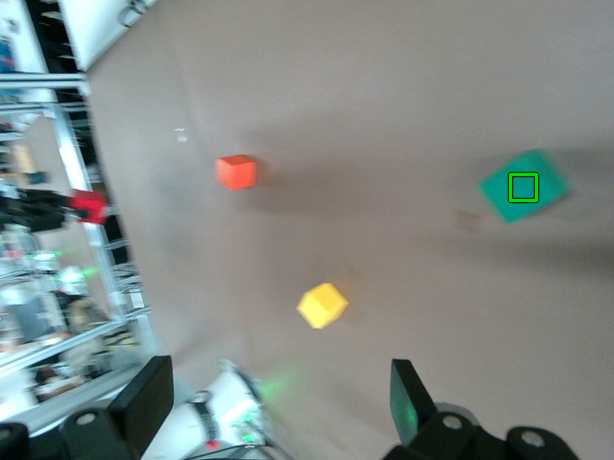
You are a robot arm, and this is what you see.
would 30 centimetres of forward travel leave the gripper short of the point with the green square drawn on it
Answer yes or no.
No
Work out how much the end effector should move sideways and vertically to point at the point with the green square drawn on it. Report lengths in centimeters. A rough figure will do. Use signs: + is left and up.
(-21, 8)
